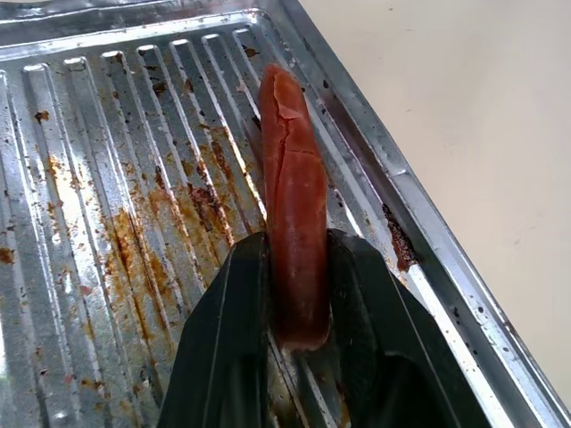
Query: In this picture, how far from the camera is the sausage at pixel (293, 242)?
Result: Approx. 8.9 cm.
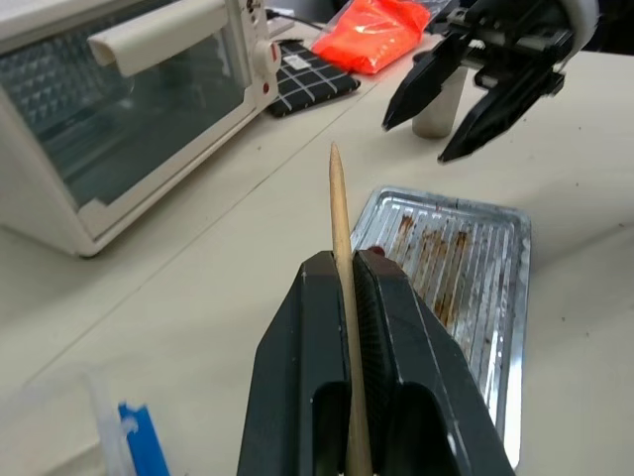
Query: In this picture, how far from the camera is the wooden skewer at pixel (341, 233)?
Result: Approx. 10.3 cm.
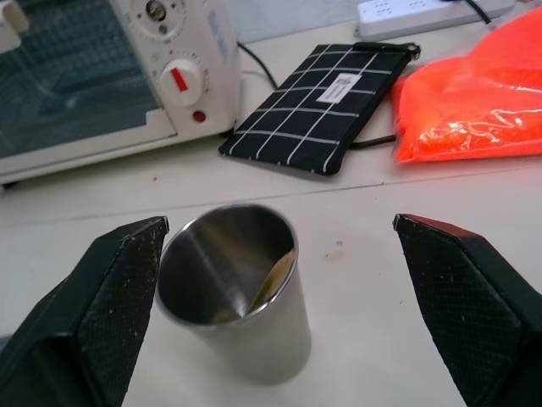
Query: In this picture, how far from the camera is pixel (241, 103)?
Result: Approx. 42.8 cm.
